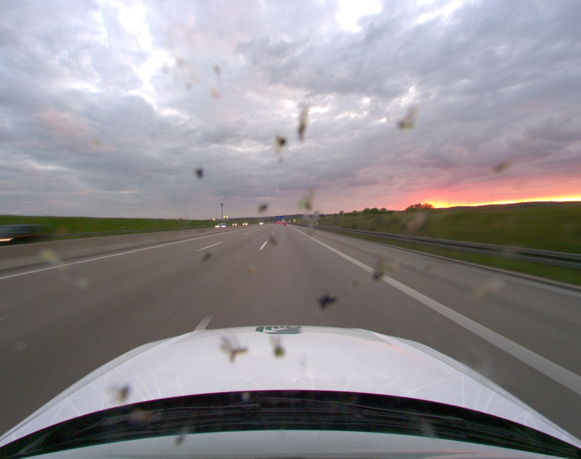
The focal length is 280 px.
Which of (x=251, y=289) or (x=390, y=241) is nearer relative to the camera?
(x=251, y=289)

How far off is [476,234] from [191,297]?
13.0 metres

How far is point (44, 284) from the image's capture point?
279 inches

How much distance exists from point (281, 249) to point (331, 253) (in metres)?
3.17

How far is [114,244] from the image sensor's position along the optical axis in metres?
15.7

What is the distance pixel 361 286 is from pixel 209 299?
10.8 feet

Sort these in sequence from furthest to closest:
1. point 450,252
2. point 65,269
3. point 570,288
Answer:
1. point 450,252
2. point 65,269
3. point 570,288

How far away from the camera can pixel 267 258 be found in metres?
11.5

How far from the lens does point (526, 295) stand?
5607 mm

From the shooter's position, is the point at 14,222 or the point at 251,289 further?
the point at 14,222

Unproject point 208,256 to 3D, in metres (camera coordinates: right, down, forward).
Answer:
(-3.68, 1.17, 12.31)

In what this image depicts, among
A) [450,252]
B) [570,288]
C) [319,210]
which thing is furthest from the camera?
[319,210]

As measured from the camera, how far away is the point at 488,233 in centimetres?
1288

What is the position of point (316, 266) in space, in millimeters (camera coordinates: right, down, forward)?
(802, 1177, 9267)

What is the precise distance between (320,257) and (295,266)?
7.43 ft

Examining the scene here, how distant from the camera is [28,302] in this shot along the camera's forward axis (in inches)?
208

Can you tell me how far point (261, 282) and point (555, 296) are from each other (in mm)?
5762

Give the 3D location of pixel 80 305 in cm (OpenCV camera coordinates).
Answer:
(-395, 140, 512)

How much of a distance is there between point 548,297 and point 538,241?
20.6 ft

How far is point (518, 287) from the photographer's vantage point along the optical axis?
6.31 metres

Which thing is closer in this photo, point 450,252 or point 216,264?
point 216,264

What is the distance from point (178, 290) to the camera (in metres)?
6.23

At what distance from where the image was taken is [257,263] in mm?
10184
